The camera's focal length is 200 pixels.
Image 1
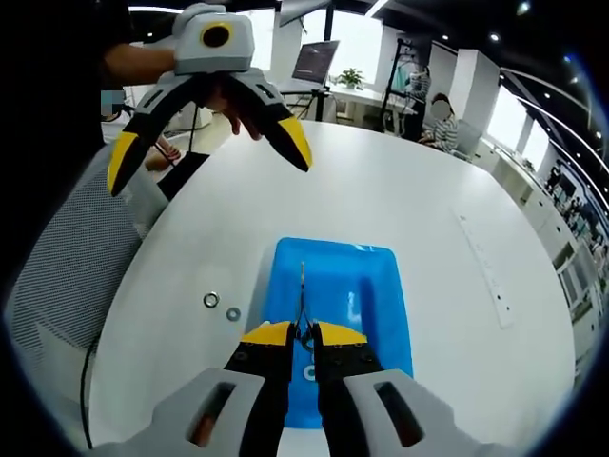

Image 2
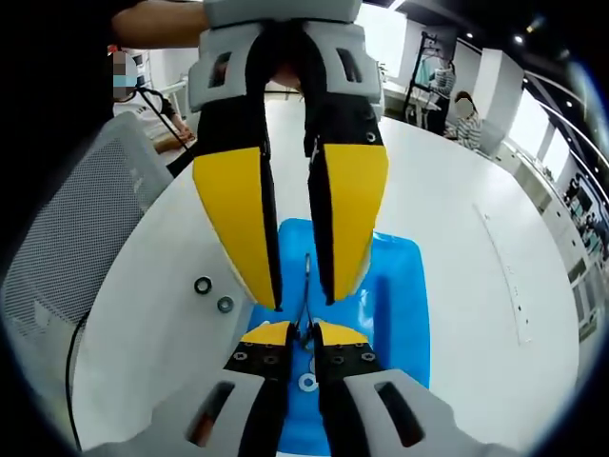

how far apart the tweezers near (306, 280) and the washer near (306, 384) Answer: 95 millimeters
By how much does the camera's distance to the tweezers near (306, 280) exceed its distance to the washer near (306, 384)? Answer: 60 millimeters
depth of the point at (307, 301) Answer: 173 millimeters
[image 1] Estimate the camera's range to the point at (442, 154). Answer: 658 millimeters
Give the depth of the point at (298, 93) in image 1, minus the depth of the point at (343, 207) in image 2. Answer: 595 millimeters
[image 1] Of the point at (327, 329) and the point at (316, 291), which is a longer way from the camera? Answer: The point at (316, 291)
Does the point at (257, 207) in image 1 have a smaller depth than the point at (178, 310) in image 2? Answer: No
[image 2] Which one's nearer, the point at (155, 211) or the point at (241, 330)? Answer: The point at (241, 330)
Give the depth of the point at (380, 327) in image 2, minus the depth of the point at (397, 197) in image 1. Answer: -211 millimeters
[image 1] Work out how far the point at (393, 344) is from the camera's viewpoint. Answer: 150 millimeters
